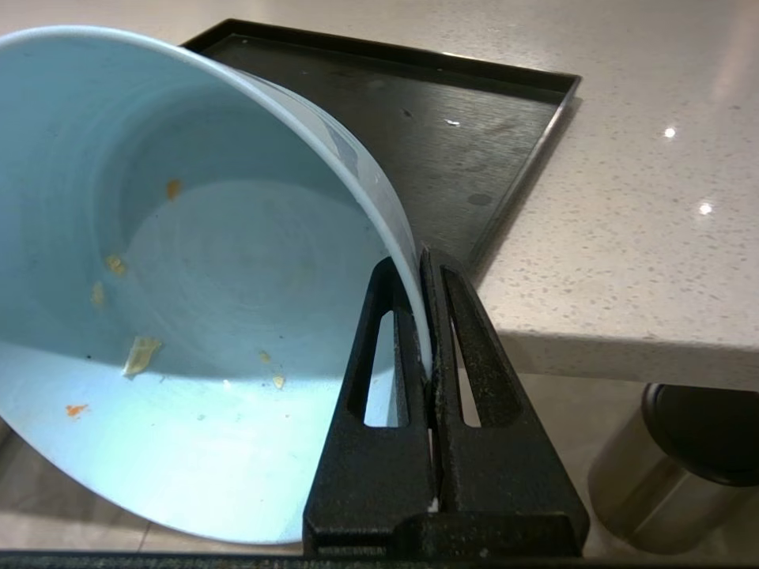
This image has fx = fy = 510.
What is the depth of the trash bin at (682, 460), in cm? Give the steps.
Physical size ≈ 21.6 cm
Edge pixels: (639, 409), (729, 515)
Size in the image = √((729 − 639)² + (515 − 409)²) = 139 px
Depth = focal length × physical size ÷ size in the image = 510 × 21.6 ÷ 139 = 79.3 cm
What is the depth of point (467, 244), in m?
0.29
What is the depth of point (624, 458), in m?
0.86
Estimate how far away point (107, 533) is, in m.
1.00
